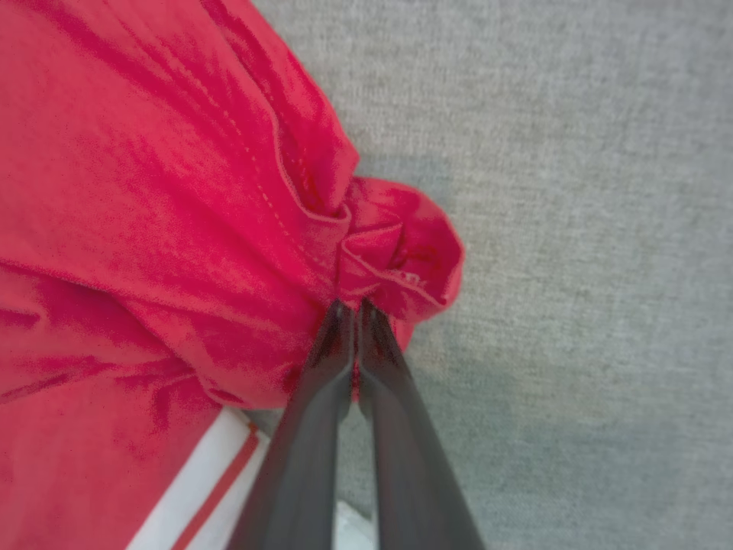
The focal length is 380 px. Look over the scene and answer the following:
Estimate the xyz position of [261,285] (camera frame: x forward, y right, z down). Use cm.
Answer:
(9.5, -2.7, 0.3)

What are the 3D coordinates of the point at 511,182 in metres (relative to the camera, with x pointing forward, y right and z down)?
(0.093, 0.035, -0.022)

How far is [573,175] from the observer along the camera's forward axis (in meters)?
0.093

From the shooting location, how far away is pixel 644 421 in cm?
10.6

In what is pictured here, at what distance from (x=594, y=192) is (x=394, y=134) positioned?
2.00 inches

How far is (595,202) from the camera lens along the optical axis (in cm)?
9.4

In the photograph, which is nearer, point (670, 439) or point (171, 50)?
point (171, 50)

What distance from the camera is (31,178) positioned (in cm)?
9.0

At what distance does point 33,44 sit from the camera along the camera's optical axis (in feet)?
0.281

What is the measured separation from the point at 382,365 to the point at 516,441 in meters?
0.056

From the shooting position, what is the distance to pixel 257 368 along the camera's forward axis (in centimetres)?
9.8

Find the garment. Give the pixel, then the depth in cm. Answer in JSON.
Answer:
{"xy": [120, 191], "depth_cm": 9.1}

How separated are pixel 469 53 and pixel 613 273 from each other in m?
0.065

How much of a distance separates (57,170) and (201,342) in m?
0.058

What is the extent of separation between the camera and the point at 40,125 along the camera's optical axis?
8.9 cm

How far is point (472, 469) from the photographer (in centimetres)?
10.8
